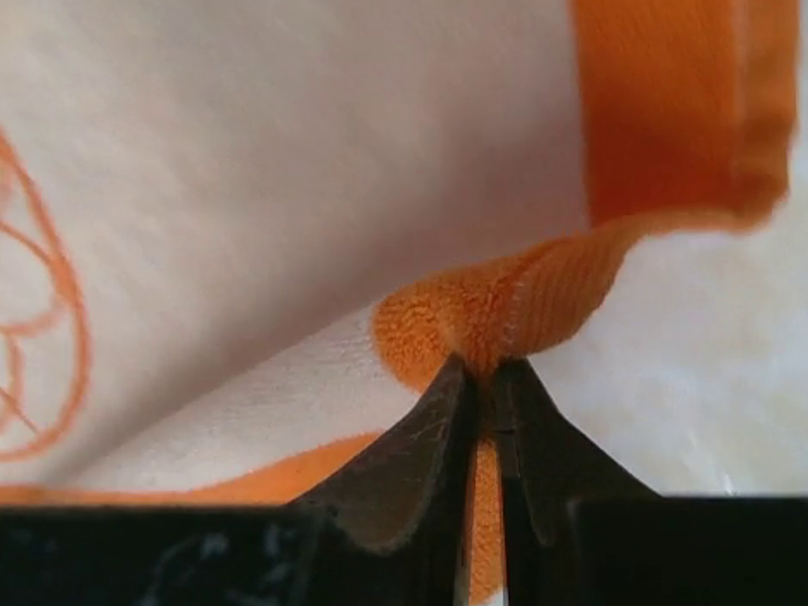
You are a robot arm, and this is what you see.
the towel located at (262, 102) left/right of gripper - left
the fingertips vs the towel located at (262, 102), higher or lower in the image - lower
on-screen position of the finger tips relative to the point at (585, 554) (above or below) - above
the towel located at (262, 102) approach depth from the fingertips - 9 cm
